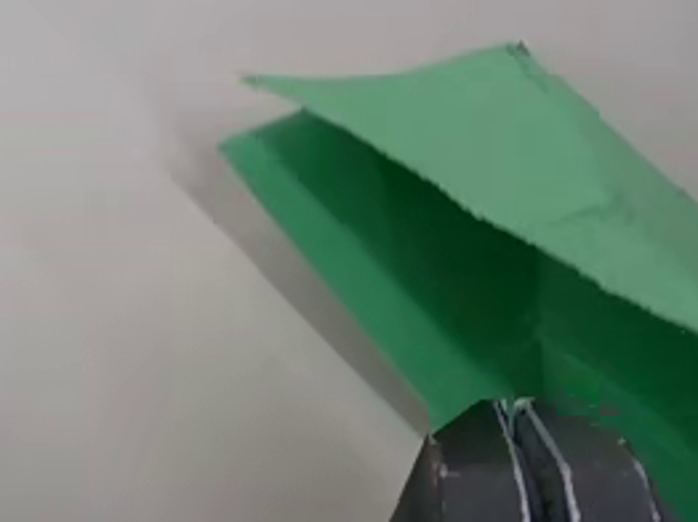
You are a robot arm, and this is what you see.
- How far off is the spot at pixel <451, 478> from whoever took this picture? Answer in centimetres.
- ~7 centimetres
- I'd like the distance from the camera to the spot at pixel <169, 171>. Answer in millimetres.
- ~179 millimetres
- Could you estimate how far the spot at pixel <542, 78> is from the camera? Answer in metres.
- ~0.19 metres
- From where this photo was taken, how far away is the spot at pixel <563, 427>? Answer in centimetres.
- ~8 centimetres
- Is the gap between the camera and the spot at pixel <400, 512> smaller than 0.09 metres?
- yep
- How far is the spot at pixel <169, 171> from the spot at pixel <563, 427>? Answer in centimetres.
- ~11 centimetres
